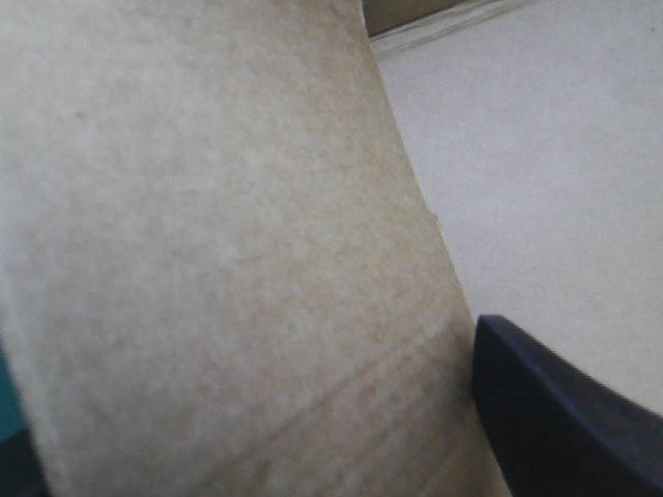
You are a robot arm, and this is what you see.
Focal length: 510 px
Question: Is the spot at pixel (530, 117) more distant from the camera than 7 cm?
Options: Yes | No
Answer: Yes

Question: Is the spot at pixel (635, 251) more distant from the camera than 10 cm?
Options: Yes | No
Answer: Yes

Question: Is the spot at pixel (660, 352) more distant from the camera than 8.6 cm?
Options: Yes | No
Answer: Yes

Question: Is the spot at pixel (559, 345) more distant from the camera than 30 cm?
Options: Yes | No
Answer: No

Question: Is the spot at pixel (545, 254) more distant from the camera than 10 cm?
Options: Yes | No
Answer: Yes

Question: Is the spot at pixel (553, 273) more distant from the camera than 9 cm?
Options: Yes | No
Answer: Yes

